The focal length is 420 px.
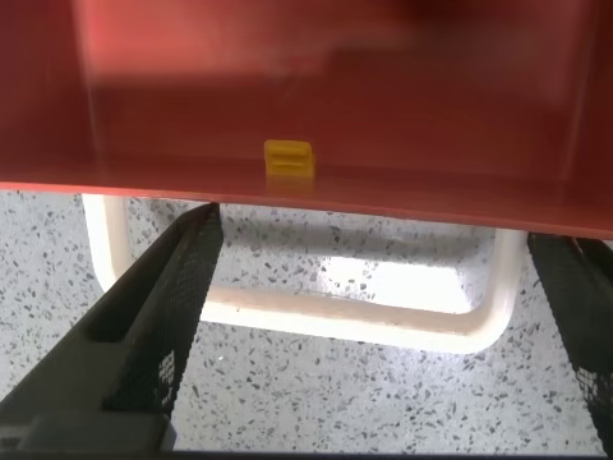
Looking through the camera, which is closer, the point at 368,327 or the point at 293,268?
the point at 368,327

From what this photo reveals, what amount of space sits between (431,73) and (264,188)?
0.221ft

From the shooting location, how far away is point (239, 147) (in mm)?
148

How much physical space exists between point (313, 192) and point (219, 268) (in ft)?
0.347

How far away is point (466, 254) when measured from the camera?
0.166 meters

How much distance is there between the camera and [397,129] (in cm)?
13.6

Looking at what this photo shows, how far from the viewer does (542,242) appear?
10.0cm

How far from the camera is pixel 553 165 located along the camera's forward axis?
12.7 centimetres

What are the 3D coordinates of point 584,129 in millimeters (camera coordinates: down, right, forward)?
(-30, 84, 119)

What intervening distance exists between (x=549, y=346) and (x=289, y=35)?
0.161 meters

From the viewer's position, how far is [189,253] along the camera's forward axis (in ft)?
0.316

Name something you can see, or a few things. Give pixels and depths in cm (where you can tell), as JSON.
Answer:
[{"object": "handle", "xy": [355, 313]}, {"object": "open tray", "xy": [342, 77], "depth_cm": 13.5}]

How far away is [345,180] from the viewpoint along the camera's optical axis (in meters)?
0.120

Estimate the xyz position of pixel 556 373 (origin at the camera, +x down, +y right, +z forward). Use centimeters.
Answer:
(6.3, 10.9, 17.1)

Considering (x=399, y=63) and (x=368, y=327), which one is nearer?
(x=399, y=63)

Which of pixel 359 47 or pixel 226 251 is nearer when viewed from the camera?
pixel 359 47

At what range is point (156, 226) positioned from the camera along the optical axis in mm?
193

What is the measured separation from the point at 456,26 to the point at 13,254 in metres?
0.239
